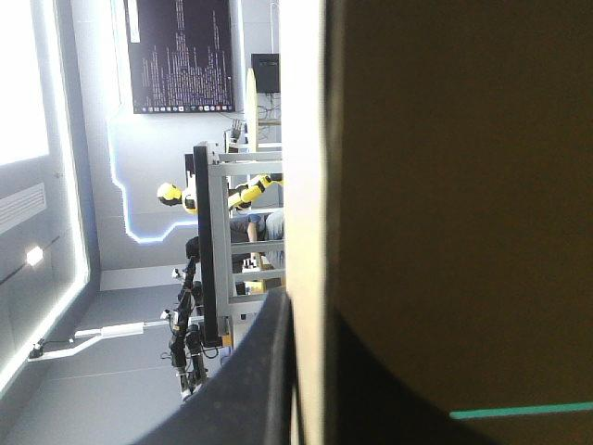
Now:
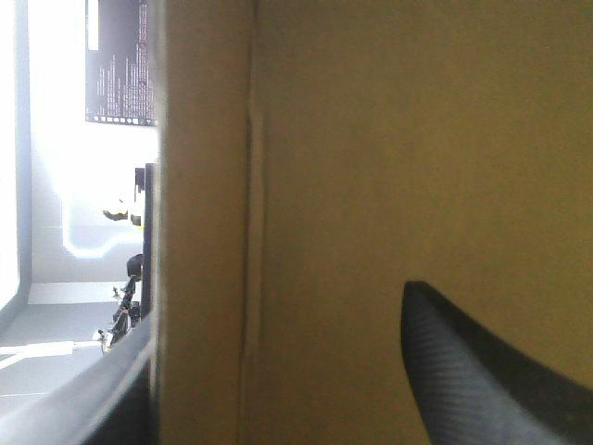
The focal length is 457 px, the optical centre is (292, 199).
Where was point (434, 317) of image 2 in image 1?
on the gripper
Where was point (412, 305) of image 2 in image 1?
on the gripper
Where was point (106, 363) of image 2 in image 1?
on the gripper
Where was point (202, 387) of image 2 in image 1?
moved
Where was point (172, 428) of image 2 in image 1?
on the gripper
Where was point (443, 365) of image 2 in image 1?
on the gripper
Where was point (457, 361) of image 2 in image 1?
on the gripper
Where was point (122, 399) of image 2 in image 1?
on the gripper
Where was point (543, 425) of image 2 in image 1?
on the gripper
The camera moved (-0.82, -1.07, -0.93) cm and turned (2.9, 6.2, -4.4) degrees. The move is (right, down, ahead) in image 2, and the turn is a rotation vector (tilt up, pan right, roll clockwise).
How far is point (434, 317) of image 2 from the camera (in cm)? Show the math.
Match in image 1: it moves with the camera, so can't triangulate
Depth by eye: about 9.6 cm
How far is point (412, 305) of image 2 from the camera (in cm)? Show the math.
Match in image 1: it moves with the camera, so can't triangulate
Depth by eye: about 10.8 cm
